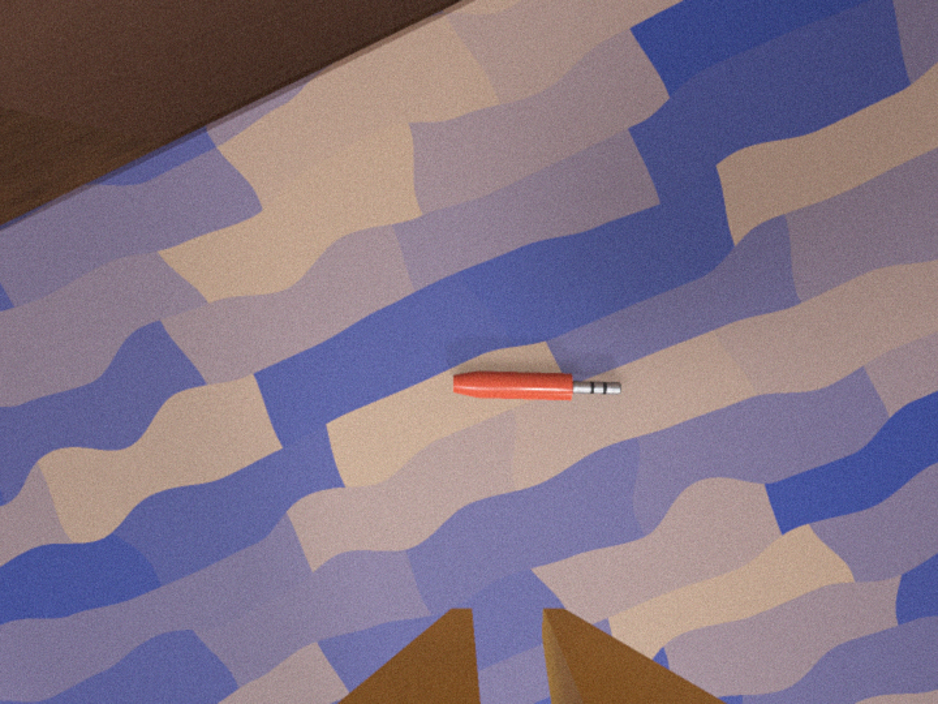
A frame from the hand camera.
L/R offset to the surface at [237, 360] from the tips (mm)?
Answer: 72 left
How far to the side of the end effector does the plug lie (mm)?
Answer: 11 right
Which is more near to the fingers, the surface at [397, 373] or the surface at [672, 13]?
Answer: surface at [397, 373]
